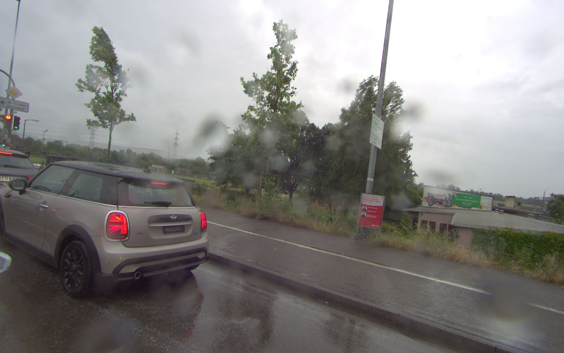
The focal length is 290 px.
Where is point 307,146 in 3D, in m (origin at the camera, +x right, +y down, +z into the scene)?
(3.84, -5.65, 45.13)

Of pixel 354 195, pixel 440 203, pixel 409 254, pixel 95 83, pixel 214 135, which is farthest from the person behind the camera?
pixel 440 203

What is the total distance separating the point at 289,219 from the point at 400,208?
50.1 metres

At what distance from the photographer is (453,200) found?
49.5 m

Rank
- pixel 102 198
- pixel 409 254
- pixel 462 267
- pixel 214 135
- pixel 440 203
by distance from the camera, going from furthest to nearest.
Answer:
1. pixel 440 203
2. pixel 214 135
3. pixel 409 254
4. pixel 462 267
5. pixel 102 198

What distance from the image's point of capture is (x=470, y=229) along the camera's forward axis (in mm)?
16547

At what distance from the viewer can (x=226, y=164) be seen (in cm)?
4867

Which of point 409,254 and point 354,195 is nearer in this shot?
point 409,254

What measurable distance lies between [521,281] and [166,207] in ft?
22.4

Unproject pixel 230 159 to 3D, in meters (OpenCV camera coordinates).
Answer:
(-8.37, -3.85, 46.04)

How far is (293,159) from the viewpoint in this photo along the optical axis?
41.7 m

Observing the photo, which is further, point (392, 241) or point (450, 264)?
point (392, 241)

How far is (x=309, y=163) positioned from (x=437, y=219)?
16.9 metres

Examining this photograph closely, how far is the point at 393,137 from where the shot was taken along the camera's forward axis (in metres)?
34.4

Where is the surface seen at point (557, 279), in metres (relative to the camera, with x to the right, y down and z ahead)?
(5.61, 1.87, 5.93)

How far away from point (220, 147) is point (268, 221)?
1475 inches

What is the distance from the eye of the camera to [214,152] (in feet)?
142

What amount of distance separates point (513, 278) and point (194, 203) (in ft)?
21.3

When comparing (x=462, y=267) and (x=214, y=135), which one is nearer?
(x=462, y=267)

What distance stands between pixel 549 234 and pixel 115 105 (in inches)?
957

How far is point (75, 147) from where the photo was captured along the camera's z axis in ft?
67.6

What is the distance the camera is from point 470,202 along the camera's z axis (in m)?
48.2

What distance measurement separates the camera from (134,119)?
54.6 feet
